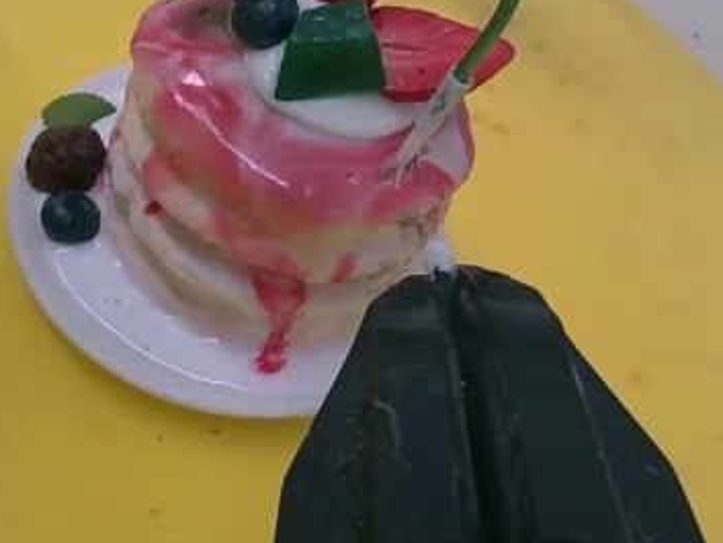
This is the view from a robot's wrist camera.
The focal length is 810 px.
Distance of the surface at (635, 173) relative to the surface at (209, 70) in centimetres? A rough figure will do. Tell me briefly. Around 21cm, point to point.
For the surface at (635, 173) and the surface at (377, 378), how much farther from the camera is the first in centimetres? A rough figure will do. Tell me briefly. Just about 24cm.
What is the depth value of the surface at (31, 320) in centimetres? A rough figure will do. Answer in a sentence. I'd estimate 19cm.
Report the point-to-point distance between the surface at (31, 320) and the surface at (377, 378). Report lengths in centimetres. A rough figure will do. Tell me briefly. Just about 15cm.
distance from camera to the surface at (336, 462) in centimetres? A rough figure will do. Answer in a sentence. The camera is 7cm from the surface at (336, 462).
